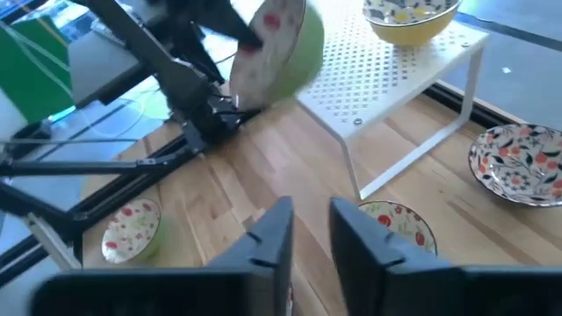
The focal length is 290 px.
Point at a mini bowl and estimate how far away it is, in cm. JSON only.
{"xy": [132, 240], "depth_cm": 53.1}
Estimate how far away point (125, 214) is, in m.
0.537
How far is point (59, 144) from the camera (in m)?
2.741
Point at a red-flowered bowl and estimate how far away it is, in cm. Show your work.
Position in the image: (514, 154)
Opposite edges: (515, 125), (515, 201)
Span in the image = 201 - 125 = 76 px
Physical span: about 10.1 cm
Distance from the camera = focal length * physical span / span in the image = 290 * 10.1 / 76 = 38.5 cm
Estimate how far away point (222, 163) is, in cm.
59.7
